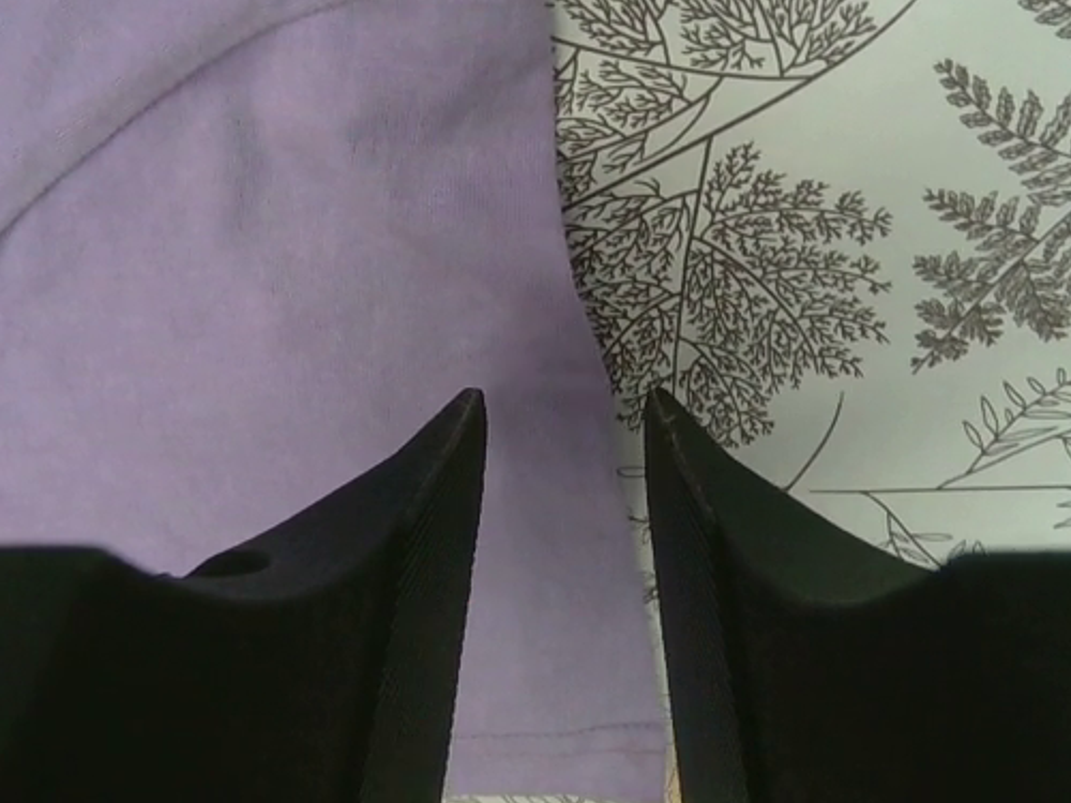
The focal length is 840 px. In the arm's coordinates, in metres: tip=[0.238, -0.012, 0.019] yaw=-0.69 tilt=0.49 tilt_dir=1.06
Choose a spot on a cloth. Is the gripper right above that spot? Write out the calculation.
Cloth: pixel (219, 157)
Spot straight below the gripper: (568, 381)
Offset right in the image ≈ -0.061 m
Offset up in the image ≈ 0.042 m
Image right, in the arm's axes = (cos(yaw), sin(yaw)) = (cos(-0.69), sin(-0.69)) = (0.771, -0.637)
Image up, in the arm's axes = (-sin(yaw), cos(yaw)) = (0.637, 0.771)
Move = offset right × image right + offset up × image up = -0.061 × (0.771, -0.637) + 0.042 × (0.637, 0.771) = (-0.020, 0.071) m
Target = tip + move = (0.238, -0.012) + (-0.020, 0.071) = (0.218, 0.059) m
Distance to move = √((-0.020)² + 0.071²) = 0.074 m
Lined up (within 0.02 m)? 0.074 ≥ 0.02, so no
